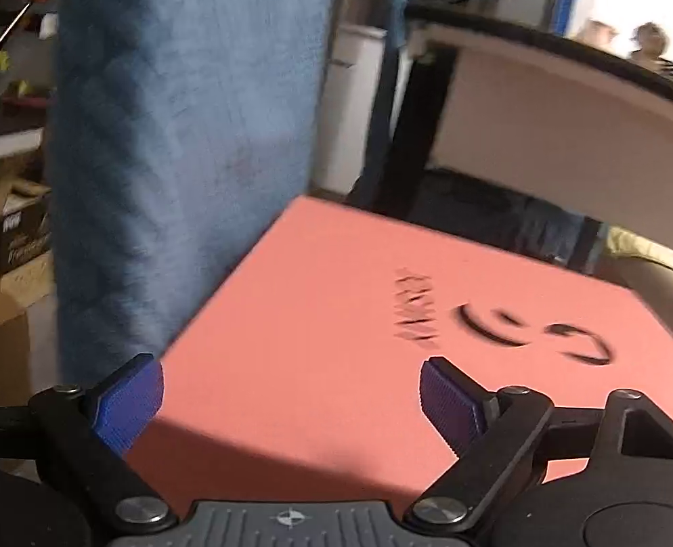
**Question:** Which has the larger distance to the camera, the surface at <653, 422> or the dark-edged curved tabletop at <634, 126>? Answer in a sentence.
**Answer:** The dark-edged curved tabletop at <634, 126> is farther.

**Question:** Can you estimate how far the closed salmon-pink box at <397, 350> is from the dark-edged curved tabletop at <634, 126>? Answer in a sentence.
**Answer:** It's about 48.7 cm.

**Question:** how far between the surface at <479, 198> and the surface at <326, 166>
Tell me briefly.
**Answer:** About 91.5 cm apart.

